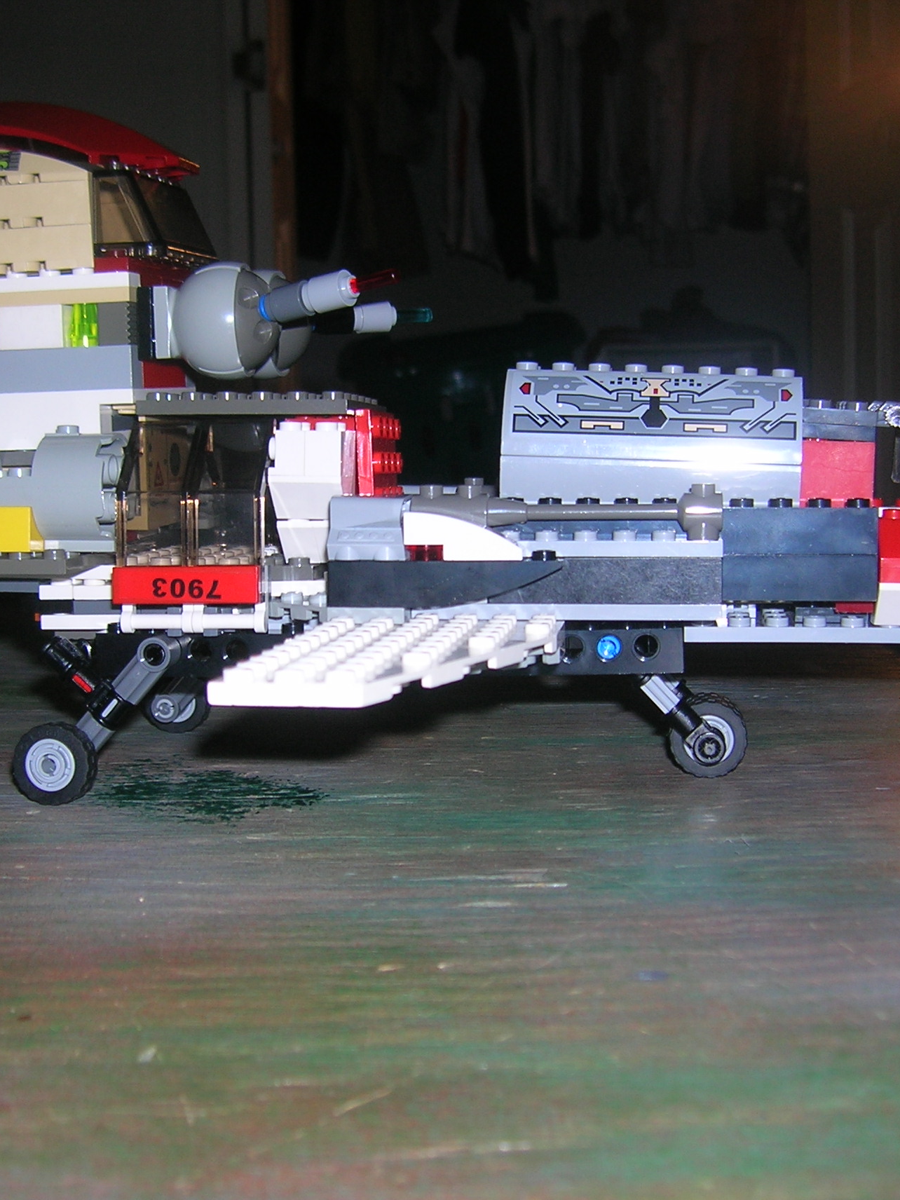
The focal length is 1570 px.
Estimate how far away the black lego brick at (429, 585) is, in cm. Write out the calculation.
Edge pixels: (328, 569), (561, 569)
Real span ≈ 4.8 cm
Span in the image = 561 - 328 = 233 px
Depth = focal length × real span / span in the image = 1570 × 4.8 / 233 = 32.3 cm
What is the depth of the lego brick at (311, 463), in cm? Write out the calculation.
Edge pixels: (305, 420), (305, 519)
Real span ≈ 2.2 cm
Span in the image = 519 - 420 = 99 px
Depth = focal length × real span / span in the image = 1570 × 2.2 / 99 = 34.9 cm
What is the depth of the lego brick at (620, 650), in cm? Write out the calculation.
Edge pixels: (562, 650), (684, 650)
Real span ≈ 2.7 cm
Span in the image = 684 - 562 = 122 px
Depth = focal length × real span / span in the image = 1570 × 2.7 / 122 = 34.7 cm
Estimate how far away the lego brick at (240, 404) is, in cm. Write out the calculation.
Edge pixels: (136, 403), (377, 403)
Real span ≈ 5.7 cm
Span in the image = 377 - 136 = 241 px
Depth = focal length × real span / span in the image = 1570 × 5.7 / 241 = 37.1 cm
